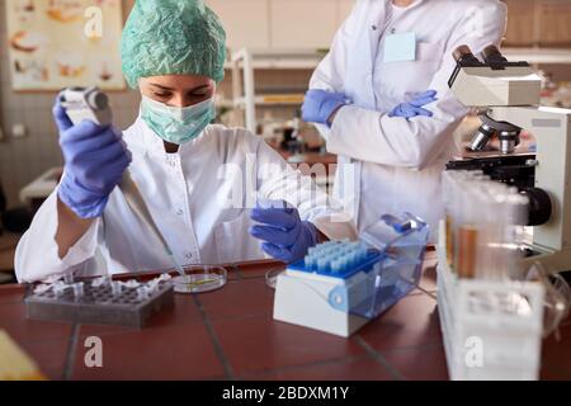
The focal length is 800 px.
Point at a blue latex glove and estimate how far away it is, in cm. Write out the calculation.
Pixel: (89, 164)
Edges: (85, 121), (94, 217)
Apparent size = sqrt((94 - 85)**2 + (217 - 121)**2) = 96 px
True size ~ 14.3 cm
Distance = focal length * true size / apparent size = 800 * 14.3 / 96 = 119.2 cm
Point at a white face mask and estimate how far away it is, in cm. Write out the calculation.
Pixel: (177, 119)
Edges: (142, 118), (213, 118)
Apparent size = 213 - 142 = 71 px
True size ~ 12.8 cm
Distance = focal length * true size / apparent size = 800 * 12.8 / 71 = 144.2 cm
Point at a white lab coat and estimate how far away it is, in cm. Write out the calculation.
Pixel: (180, 207)
Edges: (15, 255), (310, 179)
Apparent size = sqrt((310 - 15)**2 + (255 - 179)**2) = 305 px
True size ~ 57.4 cm
Distance = focal length * true size / apparent size = 800 * 57.4 / 305 = 150.6 cm
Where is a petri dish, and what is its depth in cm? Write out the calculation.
Pixel: (201, 279)
Edges: (173, 284), (227, 274)
Apparent size = sqrt((227 - 173)**2 + (284 - 274)**2) = 55 px
True size ~ 8.8 cm
Distance = focal length * true size / apparent size = 800 * 8.8 / 55 = 128.0 cm
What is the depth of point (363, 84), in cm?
186.3
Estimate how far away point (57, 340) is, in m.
1.07
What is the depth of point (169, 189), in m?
1.50
